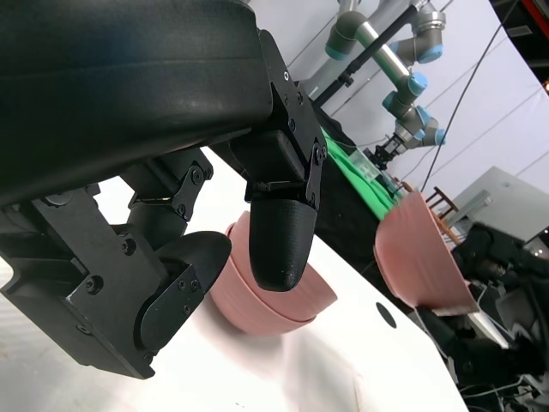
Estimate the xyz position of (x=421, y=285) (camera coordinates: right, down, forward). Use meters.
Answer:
(0.113, 0.063, 0.269)

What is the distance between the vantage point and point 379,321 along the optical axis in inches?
24.27

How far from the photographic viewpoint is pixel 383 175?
1561mm

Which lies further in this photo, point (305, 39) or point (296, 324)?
point (305, 39)

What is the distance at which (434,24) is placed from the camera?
1582mm

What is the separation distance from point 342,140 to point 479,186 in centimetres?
86.7

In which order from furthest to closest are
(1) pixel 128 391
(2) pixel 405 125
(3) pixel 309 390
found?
(2) pixel 405 125, (3) pixel 309 390, (1) pixel 128 391

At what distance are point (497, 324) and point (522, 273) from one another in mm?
1408

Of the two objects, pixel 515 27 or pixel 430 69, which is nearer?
pixel 430 69

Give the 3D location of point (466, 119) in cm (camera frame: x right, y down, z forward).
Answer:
(104.8, -48.4, 189.2)

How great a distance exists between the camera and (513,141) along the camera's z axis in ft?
6.288

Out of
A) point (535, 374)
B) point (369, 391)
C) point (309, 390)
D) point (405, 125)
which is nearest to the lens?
point (535, 374)

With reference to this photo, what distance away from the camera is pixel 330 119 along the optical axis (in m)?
1.310

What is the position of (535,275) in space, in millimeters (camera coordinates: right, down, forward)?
(186, 51, 244)

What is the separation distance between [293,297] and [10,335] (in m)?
0.181

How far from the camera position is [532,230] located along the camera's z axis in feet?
4.371

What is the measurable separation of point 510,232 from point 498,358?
1.391 meters

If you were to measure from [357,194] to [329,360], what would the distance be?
644 mm

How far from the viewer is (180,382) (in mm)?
234

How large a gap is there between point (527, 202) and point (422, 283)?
1.508 meters

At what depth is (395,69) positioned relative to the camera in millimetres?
1268

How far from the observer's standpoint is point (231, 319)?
0.943 ft

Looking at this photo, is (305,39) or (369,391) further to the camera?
(305,39)
